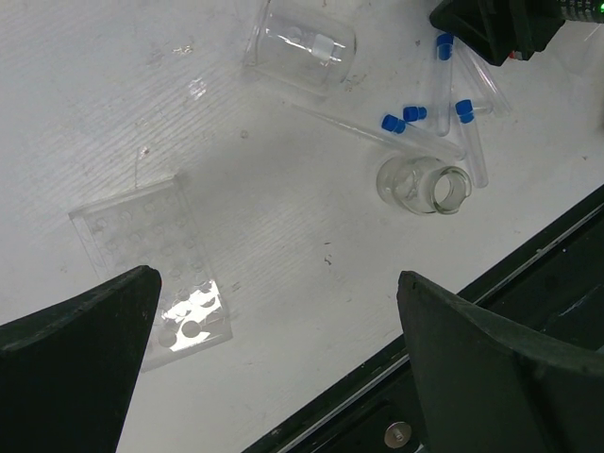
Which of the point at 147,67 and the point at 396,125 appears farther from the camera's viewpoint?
the point at 396,125

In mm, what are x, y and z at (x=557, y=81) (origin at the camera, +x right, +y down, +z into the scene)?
(239, -135, 387)

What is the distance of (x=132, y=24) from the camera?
293mm

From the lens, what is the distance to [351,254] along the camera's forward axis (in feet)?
1.211

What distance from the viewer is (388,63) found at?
0.345 metres

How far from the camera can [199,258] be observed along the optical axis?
0.336m

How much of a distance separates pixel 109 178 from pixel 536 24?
0.312 meters

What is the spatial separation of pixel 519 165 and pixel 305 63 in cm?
22.7

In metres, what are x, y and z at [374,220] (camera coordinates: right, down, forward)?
(0.064, -0.005, 0.368)

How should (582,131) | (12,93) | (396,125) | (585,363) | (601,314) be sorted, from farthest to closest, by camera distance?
(601,314), (582,131), (396,125), (12,93), (585,363)

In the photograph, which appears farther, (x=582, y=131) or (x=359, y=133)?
(x=582, y=131)

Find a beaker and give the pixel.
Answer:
[300, 48]

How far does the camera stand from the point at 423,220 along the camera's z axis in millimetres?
380

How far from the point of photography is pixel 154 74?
0.303 meters

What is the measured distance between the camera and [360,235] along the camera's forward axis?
1.207 ft

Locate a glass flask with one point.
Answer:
(421, 184)

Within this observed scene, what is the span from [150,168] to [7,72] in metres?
0.115

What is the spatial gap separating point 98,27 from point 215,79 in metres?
0.089

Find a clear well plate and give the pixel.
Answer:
(151,260)

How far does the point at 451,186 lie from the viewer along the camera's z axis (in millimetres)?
292
